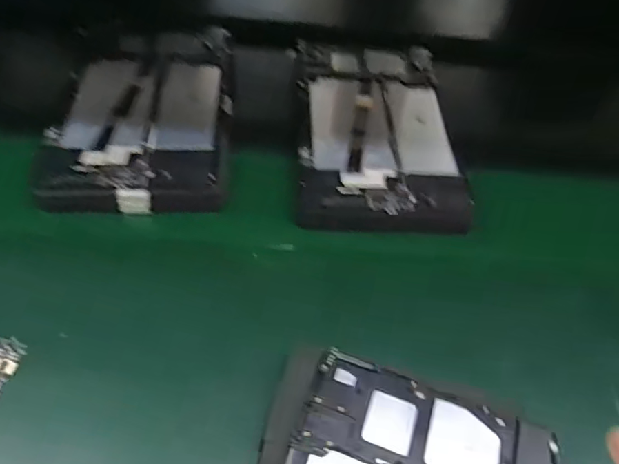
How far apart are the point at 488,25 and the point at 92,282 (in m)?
0.864

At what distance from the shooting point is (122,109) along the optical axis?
0.452m

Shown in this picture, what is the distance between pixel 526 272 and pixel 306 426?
239 millimetres

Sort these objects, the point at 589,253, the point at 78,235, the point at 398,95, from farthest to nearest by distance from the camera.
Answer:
the point at 398,95 → the point at 78,235 → the point at 589,253

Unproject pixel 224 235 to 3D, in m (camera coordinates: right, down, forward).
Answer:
(-0.081, 0.003, 0.473)

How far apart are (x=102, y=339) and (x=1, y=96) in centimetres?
93.5

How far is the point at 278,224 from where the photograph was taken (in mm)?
473

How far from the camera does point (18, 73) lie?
1125 millimetres

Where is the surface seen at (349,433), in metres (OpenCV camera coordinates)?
(0.024, 0.120, 0.295)

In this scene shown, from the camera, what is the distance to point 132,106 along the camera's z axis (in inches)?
17.96

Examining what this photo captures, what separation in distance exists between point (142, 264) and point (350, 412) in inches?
10.31

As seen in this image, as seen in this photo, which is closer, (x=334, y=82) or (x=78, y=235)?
(x=78, y=235)

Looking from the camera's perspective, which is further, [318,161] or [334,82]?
[334,82]

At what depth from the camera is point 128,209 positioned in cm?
41.3

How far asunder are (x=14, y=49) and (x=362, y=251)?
103.4 centimetres

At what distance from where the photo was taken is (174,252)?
474 millimetres

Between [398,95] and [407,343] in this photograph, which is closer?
[407,343]

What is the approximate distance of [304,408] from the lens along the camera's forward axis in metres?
0.302

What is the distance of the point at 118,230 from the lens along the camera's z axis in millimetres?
458

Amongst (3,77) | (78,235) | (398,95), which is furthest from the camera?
(3,77)

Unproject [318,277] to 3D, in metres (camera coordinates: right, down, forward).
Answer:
(0.008, 0.043, 0.468)

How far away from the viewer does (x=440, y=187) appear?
1.401ft

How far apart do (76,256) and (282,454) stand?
27.9 centimetres
